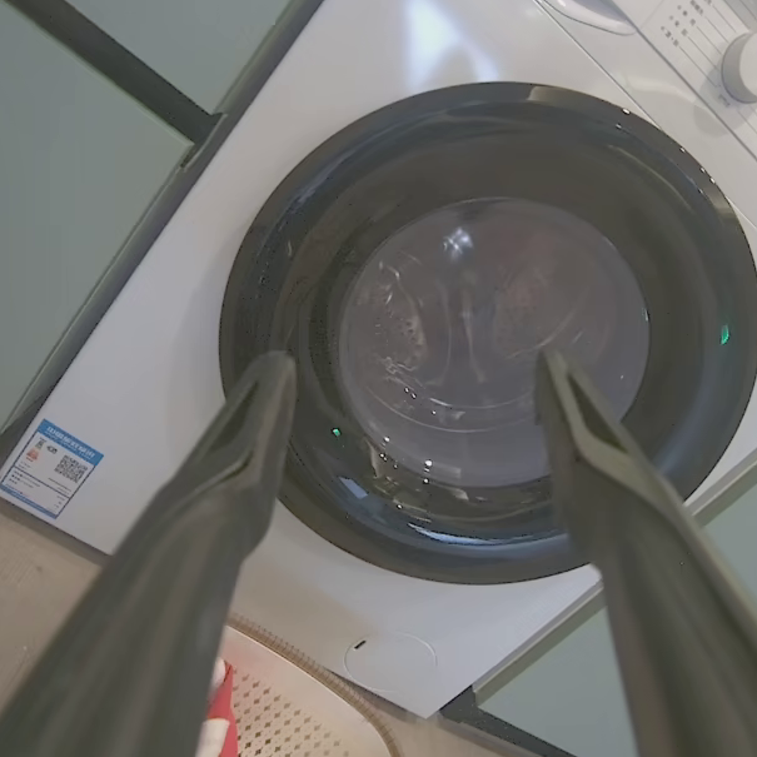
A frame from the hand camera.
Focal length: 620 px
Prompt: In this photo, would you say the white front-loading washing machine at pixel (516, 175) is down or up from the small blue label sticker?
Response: up

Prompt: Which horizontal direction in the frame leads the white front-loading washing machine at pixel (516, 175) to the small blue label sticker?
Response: left

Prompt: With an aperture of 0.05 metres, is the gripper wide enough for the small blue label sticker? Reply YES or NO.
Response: NO

